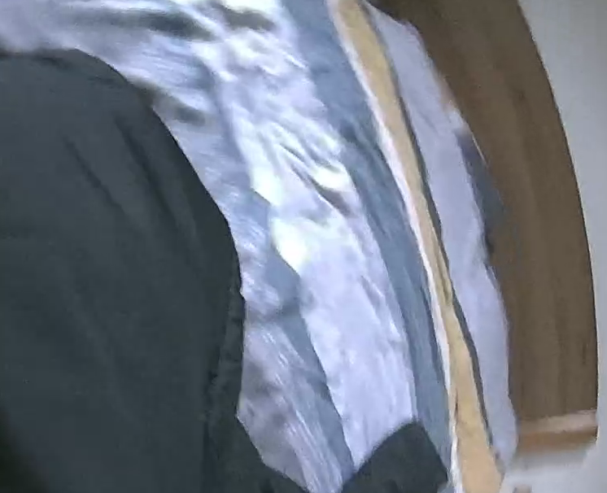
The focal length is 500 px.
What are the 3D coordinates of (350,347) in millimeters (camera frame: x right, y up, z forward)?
(56, -113, 562)

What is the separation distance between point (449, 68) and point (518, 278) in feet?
2.353

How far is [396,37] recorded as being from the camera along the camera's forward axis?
123.3 centimetres

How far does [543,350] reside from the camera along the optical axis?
164.8 centimetres

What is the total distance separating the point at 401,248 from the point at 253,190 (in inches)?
19.05

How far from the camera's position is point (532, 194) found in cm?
154.0

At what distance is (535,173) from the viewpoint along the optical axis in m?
1.521

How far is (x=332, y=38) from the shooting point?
0.800 m

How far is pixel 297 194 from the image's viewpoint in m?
0.511

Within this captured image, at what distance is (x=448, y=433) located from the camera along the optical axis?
103.5cm

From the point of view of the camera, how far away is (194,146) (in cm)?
35.5

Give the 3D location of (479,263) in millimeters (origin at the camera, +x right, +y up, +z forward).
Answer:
(511, -35, 1371)

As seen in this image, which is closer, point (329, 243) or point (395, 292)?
point (329, 243)

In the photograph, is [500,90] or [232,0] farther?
[500,90]

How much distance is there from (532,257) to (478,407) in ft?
1.820

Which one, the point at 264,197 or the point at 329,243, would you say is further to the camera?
the point at 329,243

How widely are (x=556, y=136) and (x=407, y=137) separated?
0.692 metres

